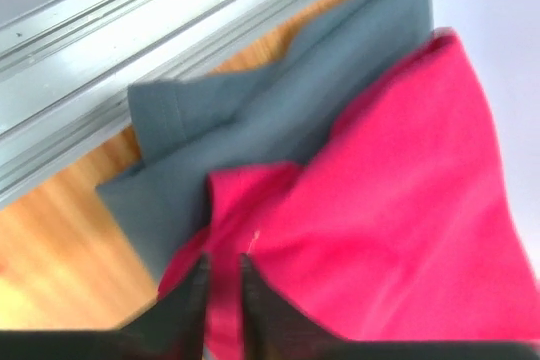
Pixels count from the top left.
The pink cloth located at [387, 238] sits 98 mm from the gripper's fingertips.
